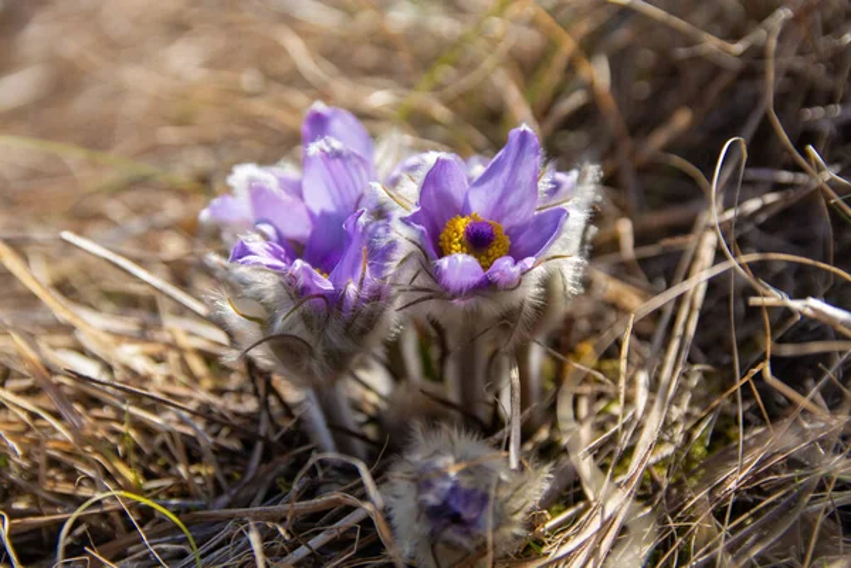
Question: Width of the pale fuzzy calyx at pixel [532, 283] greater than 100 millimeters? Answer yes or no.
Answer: no

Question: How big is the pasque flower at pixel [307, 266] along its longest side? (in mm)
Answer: 88

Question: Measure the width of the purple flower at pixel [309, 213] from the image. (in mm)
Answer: 51

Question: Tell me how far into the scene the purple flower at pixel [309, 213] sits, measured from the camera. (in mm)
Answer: 297

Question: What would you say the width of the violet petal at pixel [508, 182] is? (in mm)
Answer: 15

